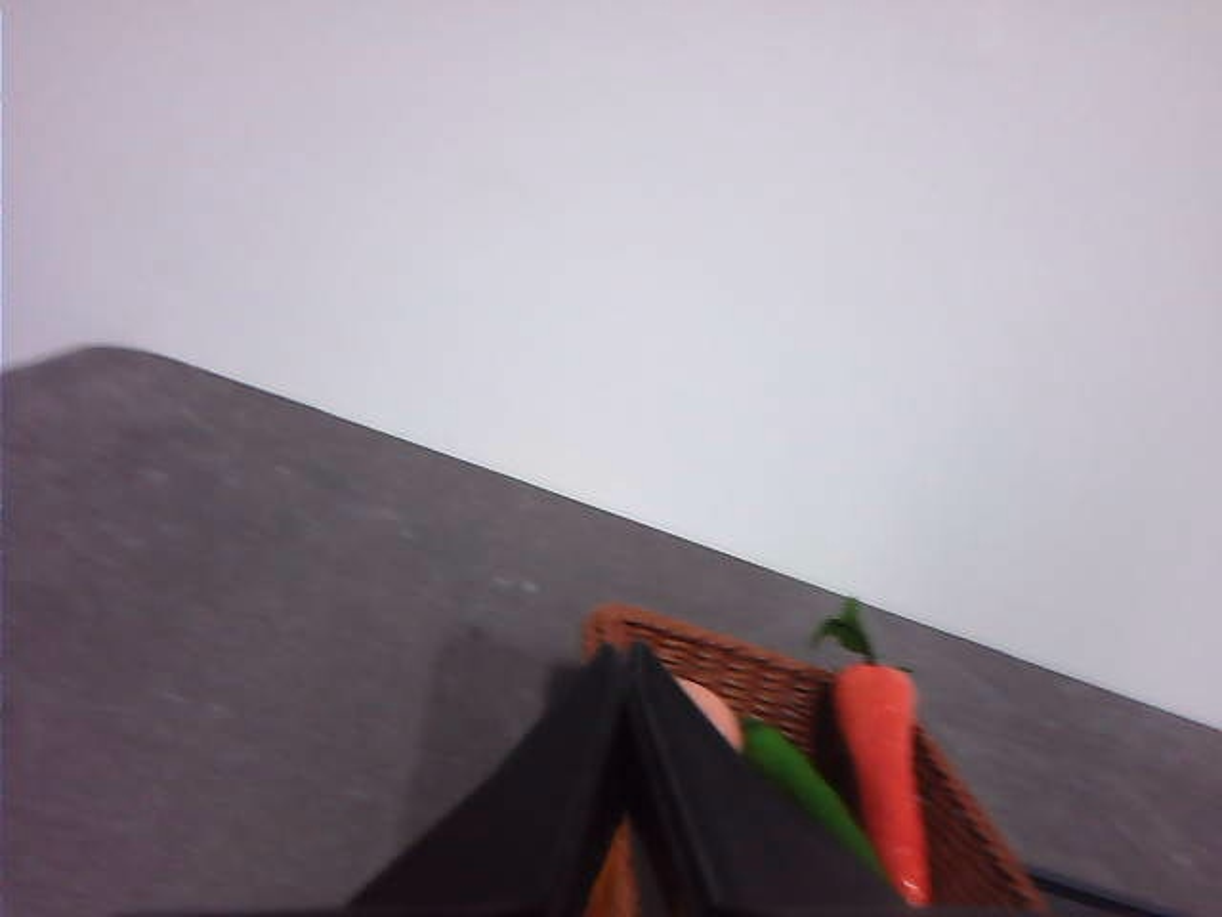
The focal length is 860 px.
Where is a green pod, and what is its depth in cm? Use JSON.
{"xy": [778, 759], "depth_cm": 42.0}
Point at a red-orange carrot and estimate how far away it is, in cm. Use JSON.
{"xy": [875, 696], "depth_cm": 44.0}
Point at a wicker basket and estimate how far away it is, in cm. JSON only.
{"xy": [778, 688], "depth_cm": 47.1}
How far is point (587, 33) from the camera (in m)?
0.635
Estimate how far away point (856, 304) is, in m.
0.725
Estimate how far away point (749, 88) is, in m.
0.656
